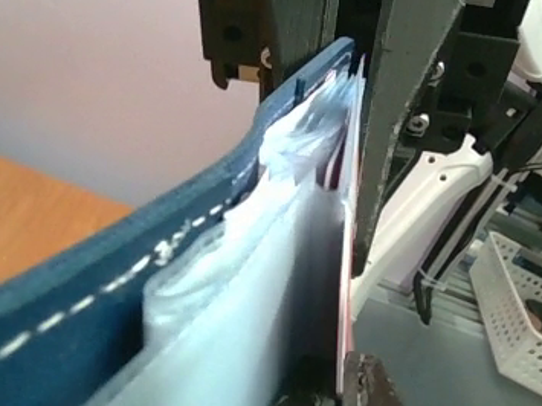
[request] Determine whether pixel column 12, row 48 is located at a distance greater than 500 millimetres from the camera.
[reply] Yep.
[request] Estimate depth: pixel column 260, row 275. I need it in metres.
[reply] About 0.066 metres.
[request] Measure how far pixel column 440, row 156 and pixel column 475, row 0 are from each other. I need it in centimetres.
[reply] About 31.2 centimetres.
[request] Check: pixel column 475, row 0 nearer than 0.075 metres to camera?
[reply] Nope.
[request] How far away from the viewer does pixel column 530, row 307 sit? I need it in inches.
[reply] About 37.6 inches.
